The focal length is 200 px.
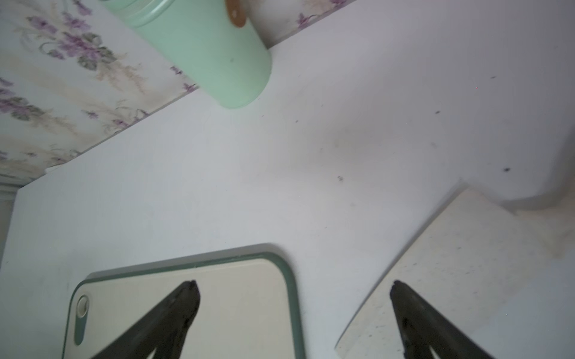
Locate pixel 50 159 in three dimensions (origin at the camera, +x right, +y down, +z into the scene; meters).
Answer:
(-0.580, -0.046, 0.492)

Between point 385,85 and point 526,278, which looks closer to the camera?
point 526,278

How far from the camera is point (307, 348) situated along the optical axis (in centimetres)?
19.6

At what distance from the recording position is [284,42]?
0.961ft

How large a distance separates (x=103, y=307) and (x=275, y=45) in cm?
44.9

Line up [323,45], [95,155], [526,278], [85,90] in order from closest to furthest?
[526,278] → [323,45] → [85,90] → [95,155]

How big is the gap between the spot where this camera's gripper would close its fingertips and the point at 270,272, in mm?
138

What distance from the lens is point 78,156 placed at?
457 mm

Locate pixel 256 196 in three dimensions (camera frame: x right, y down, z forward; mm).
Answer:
(-38, 21, 253)

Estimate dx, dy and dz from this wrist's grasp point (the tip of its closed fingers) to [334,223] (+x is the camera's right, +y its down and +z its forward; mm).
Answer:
(49, -7, 116)

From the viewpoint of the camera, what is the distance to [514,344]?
0.478 ft

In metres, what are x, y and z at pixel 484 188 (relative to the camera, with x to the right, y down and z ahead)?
(0.168, 0.008, 0.171)

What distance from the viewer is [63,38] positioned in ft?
0.903

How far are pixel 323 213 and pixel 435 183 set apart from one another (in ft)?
0.351

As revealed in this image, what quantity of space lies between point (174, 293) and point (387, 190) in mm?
189

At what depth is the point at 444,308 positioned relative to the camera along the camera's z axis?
0.164m

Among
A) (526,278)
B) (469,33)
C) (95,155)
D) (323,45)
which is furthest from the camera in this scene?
(95,155)

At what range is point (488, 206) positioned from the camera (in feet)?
0.546

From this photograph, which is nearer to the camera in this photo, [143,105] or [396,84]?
[396,84]

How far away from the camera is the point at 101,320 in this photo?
300 mm

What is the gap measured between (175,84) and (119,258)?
0.953ft

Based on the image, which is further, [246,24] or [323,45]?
[323,45]

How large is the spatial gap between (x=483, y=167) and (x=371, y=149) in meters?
0.092

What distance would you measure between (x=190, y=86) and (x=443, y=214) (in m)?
0.407

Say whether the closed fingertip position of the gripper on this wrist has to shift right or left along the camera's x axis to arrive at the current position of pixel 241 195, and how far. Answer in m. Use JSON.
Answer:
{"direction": "left", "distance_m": 0.060}

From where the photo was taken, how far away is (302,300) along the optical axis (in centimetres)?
20.7

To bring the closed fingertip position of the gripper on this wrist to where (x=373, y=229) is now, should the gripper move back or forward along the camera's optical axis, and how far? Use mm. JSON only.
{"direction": "forward", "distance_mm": 101}
